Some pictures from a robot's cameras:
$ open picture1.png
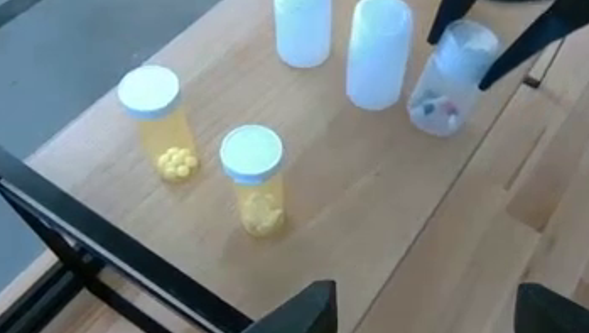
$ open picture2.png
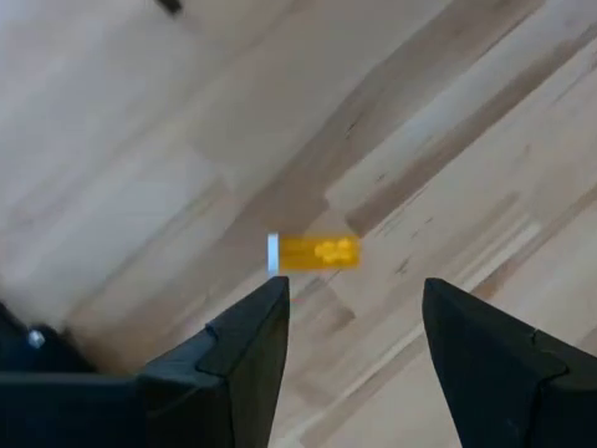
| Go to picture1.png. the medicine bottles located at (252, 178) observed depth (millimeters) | 237 |
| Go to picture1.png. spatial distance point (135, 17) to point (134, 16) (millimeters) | 10 |
